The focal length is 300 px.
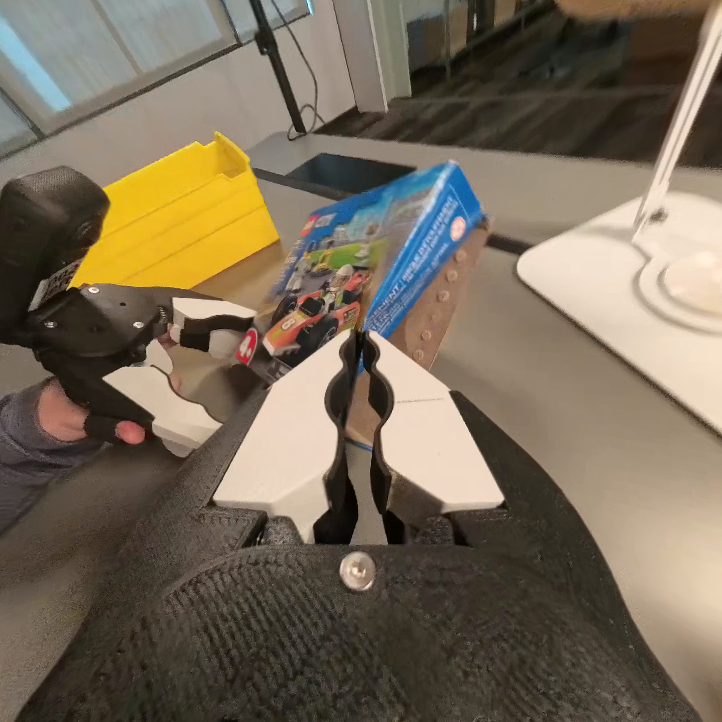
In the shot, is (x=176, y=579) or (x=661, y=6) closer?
(x=176, y=579)

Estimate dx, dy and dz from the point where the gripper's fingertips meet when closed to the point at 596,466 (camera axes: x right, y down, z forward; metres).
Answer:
(0.134, 0.074, 0.019)

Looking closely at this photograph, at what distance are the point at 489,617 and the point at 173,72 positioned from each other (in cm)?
329.4

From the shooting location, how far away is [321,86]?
2.793 m

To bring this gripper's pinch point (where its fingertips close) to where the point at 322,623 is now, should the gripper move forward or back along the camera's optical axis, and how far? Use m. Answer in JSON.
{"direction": "back", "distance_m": 0.109}

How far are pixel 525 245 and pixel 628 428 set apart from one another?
189mm

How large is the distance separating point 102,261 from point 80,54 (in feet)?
9.118

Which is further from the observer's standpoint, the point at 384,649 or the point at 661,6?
the point at 661,6

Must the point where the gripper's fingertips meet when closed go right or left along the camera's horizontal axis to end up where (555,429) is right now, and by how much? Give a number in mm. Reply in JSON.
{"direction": "right", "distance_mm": 122}

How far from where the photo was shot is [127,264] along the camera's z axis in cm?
35.3

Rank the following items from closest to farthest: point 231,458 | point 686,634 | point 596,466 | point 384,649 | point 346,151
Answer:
point 384,649, point 231,458, point 686,634, point 596,466, point 346,151

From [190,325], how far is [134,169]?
285.8 centimetres

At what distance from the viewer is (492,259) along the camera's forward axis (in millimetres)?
293

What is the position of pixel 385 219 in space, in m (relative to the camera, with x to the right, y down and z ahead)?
(0.014, -0.080, 0.172)

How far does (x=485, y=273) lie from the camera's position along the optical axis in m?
0.284

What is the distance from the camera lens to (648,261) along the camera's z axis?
239mm

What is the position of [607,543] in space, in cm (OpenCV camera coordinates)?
(12.4, 9.2, 15.2)

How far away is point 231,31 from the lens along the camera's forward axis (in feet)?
7.473

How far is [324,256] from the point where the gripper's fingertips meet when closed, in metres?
0.082

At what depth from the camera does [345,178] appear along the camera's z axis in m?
0.492

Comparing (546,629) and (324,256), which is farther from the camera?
(324,256)

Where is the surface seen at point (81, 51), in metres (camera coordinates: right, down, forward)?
(-1.735, -1.921, 1.879)

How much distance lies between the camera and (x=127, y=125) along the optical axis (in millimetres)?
2103

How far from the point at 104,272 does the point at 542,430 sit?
459 millimetres

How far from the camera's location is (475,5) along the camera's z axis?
2728 millimetres

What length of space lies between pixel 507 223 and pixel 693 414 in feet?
0.756

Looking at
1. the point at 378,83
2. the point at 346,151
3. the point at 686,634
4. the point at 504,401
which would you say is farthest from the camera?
the point at 378,83
